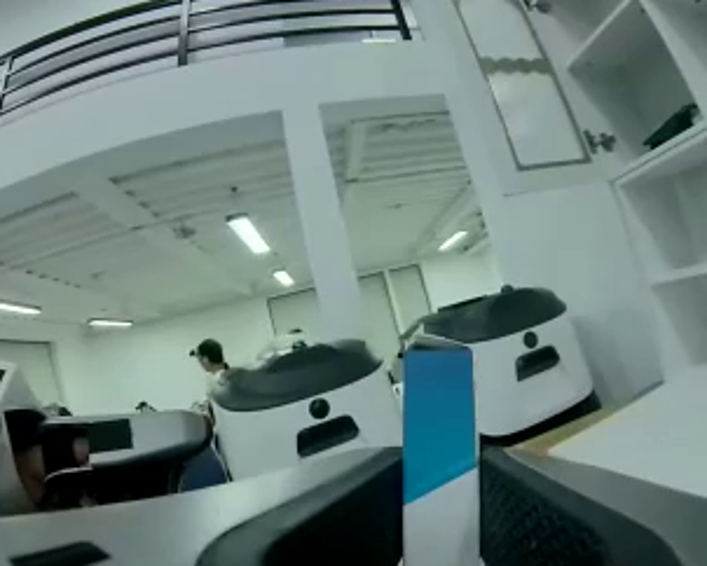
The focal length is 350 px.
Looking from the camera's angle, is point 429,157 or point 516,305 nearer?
point 516,305

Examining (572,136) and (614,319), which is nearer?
(572,136)

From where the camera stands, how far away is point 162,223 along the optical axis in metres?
3.30

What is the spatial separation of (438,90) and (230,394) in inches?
78.43

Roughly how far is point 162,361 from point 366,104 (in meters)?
5.69

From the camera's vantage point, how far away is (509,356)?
95.2cm

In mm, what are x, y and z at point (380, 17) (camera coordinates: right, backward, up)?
(111, -2303, 1993)

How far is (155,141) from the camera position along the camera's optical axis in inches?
74.17

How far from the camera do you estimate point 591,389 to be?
0.95 m

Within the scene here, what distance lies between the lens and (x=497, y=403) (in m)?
0.93

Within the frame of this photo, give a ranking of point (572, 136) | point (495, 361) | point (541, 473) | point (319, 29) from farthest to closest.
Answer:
1. point (319, 29)
2. point (495, 361)
3. point (572, 136)
4. point (541, 473)

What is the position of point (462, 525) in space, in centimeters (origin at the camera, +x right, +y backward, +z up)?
(3.0, -9.2, -7.5)

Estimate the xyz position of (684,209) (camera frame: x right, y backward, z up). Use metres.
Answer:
(0.825, -0.636, 0.194)

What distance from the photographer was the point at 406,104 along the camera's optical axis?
202.9cm

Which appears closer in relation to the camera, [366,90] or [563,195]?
[563,195]

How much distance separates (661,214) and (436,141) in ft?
8.76

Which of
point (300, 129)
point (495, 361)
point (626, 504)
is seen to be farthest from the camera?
point (300, 129)

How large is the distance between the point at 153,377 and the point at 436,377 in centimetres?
697.5

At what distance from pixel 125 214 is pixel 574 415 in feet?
11.16

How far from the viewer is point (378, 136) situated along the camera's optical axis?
2.81 metres

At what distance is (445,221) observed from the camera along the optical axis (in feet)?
14.53

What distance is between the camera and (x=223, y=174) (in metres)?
2.88

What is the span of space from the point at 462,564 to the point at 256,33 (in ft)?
9.46
